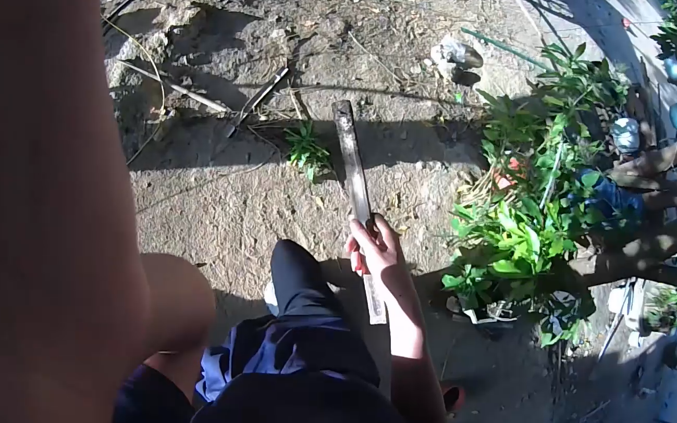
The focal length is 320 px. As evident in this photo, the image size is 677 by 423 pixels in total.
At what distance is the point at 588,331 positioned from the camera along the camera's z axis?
1820mm

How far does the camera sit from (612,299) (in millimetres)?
1881

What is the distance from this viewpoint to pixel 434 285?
1.552 meters

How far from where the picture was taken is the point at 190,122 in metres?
1.389

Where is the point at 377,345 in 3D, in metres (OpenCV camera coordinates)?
(0.079, 0.269, 0.607)

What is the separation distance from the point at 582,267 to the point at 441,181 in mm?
852

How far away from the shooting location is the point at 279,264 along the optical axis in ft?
2.722

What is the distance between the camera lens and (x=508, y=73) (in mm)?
1752

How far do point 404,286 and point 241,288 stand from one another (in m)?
1.113

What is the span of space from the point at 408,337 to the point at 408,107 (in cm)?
146.5

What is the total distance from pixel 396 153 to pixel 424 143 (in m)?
0.186

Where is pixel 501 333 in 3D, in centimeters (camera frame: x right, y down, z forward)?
(98.1, 72.8, 165.7)

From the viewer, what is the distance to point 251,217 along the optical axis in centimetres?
144.2

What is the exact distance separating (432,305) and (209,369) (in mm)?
1259

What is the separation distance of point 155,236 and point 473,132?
5.905 feet

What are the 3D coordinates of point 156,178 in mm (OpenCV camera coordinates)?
(-850, -162, 1331)

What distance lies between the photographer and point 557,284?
1.200m

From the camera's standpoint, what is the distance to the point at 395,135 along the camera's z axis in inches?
64.10
